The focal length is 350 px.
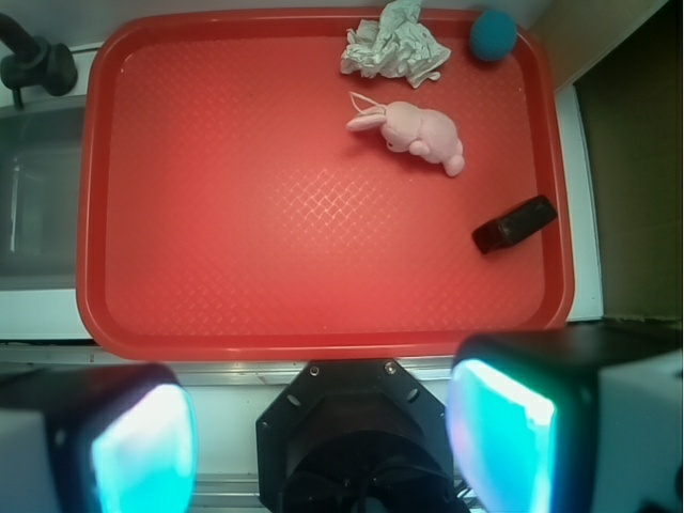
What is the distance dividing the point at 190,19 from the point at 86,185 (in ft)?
0.561

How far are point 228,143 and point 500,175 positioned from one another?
238 millimetres

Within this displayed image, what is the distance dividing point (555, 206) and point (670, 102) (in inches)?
4.38

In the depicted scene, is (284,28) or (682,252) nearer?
(682,252)

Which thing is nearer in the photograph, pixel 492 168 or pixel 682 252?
pixel 682 252

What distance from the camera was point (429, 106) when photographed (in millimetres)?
306

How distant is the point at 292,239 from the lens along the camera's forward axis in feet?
0.966

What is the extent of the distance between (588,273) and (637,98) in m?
0.149

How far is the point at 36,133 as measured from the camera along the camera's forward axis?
0.298 metres

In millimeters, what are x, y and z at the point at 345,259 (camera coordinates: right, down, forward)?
(17, -2, 294)

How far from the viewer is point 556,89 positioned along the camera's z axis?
11.82 inches

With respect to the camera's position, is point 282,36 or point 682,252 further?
point 282,36

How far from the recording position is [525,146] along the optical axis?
0.304 m

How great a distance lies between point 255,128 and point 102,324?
0.673 feet

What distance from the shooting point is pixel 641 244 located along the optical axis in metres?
0.261

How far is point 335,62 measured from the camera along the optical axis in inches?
12.11

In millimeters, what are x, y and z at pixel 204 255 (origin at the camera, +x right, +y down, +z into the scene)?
(-100, -5, 291)

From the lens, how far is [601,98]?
0.943 ft

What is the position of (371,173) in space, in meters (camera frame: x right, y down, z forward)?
(0.040, -0.075, 0.300)

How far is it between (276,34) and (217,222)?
17.8 centimetres

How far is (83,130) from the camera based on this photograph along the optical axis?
28.4 centimetres
